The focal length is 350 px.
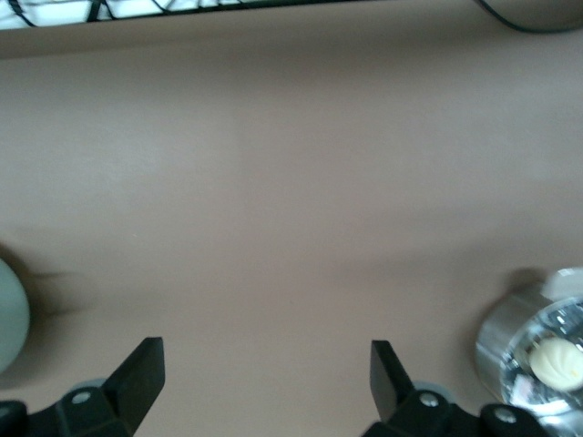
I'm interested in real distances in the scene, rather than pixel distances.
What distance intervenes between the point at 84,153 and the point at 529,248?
0.726 meters

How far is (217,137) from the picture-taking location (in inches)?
21.35

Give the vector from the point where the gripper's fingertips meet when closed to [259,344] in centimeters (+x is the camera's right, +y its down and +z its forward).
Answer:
(-4.7, 14.8, 42.3)

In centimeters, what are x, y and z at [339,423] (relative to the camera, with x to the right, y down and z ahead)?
(7.9, 35.4, 60.7)

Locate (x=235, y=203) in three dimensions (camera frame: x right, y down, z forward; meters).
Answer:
(-0.092, -0.026, 0.555)

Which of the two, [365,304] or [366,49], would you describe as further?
[365,304]

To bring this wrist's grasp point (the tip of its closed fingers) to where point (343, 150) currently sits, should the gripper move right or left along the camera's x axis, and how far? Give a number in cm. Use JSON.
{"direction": "right", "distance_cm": 8.8}

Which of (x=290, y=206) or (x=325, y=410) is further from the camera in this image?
(x=325, y=410)

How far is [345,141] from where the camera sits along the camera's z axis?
0.544 m

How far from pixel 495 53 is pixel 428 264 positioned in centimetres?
33.9

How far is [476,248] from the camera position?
22.35 inches

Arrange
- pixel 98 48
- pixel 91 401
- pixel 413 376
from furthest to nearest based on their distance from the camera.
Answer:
pixel 413 376
pixel 98 48
pixel 91 401

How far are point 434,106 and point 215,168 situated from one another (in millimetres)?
350

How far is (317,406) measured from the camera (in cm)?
60.2

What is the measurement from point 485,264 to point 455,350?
6.05 inches

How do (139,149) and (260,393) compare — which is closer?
(139,149)

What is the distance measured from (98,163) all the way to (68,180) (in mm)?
56

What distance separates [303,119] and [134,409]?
1.569 ft

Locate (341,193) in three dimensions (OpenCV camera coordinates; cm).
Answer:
(7.4, -4.2, 55.4)

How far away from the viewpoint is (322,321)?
1.909 feet

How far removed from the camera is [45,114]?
1.757 feet

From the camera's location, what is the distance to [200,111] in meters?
0.537

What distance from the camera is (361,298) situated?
22.72 inches

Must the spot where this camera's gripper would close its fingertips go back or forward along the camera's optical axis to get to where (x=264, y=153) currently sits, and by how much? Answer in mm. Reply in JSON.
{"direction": "forward", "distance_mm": 382}

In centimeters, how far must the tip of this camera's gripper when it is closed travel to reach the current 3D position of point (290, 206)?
40.1

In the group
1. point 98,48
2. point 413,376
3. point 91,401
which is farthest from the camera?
point 413,376

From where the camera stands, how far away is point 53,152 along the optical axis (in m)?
0.543
